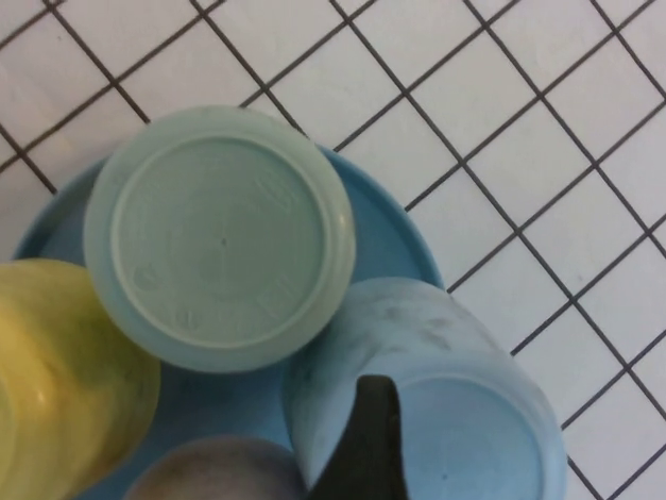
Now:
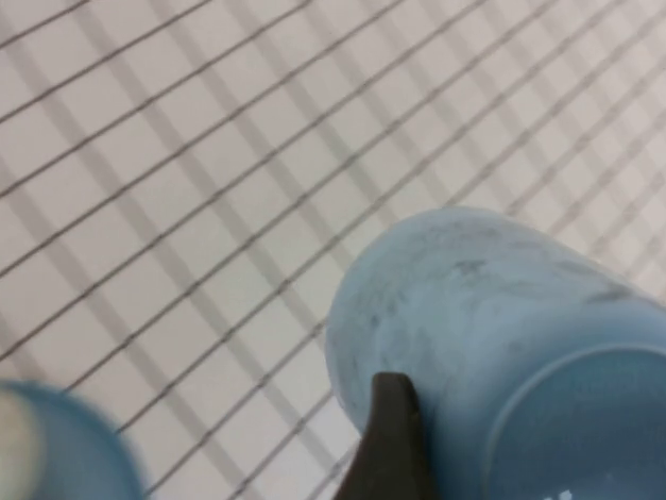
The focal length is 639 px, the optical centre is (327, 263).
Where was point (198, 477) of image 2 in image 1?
[491, 290]
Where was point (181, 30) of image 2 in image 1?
out of view
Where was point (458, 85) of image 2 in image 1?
out of view
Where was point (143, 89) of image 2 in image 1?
out of view
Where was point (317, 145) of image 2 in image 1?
out of view
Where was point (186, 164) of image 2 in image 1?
out of view
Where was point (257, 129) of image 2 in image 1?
out of view
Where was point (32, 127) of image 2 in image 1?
out of view
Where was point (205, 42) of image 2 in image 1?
out of view
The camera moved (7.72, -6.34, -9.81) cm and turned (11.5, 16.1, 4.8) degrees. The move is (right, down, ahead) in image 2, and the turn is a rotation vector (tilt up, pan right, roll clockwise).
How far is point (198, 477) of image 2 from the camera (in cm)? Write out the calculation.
In image 1: (491, 290)
Lens distortion: small
With the camera's turn undone = (491, 290) rotated by (-11.5, -16.1, -4.8) degrees = (317, 413)
Disparity in x = 317 - 198 = 119 px
Pixels from centre = 317 - 327 = -10 px
Depth = (focal length · move right - pixels from centre · move ahead) / disparity = (639 · 7.72 - (-10) · (-9.81)) / 119 = (4933.08 - 98.1) / 119 = 4834.98 / 119 = 40.6 cm
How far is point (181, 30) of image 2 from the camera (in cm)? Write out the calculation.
In image 1: out of view, so can't triangulate
Depth by eye ≈ 48.7 cm
